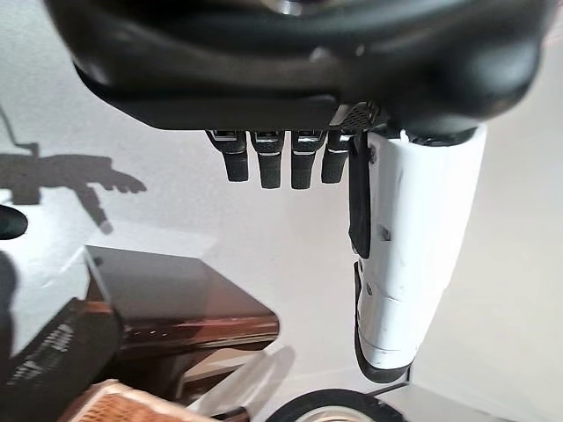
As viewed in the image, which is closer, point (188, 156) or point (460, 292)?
point (188, 156)

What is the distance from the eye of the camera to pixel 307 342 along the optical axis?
1084mm

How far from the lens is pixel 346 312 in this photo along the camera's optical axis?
126.2 cm

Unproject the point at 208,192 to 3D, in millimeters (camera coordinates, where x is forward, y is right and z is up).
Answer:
(807, -230, 41)

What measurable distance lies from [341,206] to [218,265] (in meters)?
0.623

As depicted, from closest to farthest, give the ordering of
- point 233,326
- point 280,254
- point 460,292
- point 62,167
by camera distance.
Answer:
point 233,326 → point 62,167 → point 280,254 → point 460,292

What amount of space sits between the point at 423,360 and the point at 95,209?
169.8cm

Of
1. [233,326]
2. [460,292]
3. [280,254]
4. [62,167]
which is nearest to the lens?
[233,326]

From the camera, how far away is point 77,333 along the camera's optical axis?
59.6 cm

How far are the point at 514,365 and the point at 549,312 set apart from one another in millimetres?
289

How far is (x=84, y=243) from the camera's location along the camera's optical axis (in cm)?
60.6

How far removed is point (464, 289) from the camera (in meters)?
1.409

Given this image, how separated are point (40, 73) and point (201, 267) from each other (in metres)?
0.519

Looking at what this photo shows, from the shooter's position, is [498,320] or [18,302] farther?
[498,320]

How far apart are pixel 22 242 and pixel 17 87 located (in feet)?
0.975

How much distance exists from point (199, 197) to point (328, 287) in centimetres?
67.4

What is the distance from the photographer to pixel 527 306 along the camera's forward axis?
1212 millimetres

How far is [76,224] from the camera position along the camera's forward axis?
596 mm

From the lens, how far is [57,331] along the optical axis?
574 mm

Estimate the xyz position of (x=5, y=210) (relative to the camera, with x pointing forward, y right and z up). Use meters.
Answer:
(0.513, -0.517, -0.006)

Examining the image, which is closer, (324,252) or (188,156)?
(188,156)

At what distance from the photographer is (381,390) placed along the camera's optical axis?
1.437m

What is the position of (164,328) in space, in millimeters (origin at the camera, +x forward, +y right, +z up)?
(365, -160, -157)
